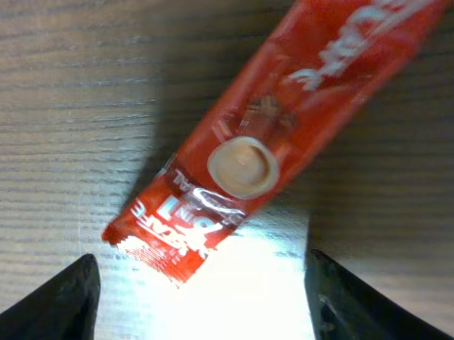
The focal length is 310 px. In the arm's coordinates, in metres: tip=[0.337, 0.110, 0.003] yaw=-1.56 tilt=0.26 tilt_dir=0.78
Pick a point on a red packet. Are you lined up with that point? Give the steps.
Red packet: pixel (342, 42)
Spot straight below the gripper: (199, 274)
Error right in the image: about 0.035 m
Error up in the image: about 0.069 m
Image right, in the arm's axes = (cos(yaw), sin(yaw)) = (cos(-1.56), sin(-1.56)) = (0.011, -1.000)
Image up, in the arm's axes = (-sin(yaw), cos(yaw)) = (1.000, 0.011)
Move = error right * image right + error up * image up = 0.035 * (0.011, -1.000) + 0.069 * (1.000, 0.011) = (0.069, -0.034) m
Goal = tip + move = (0.337, 0.110) + (0.069, -0.034) = (0.406, 0.076) m
Length of the move = sqrt(0.069^2 + (-0.034)^2) = 0.077 m
Lined up (within 0.02 m)? 0.077 >= 0.02, so no
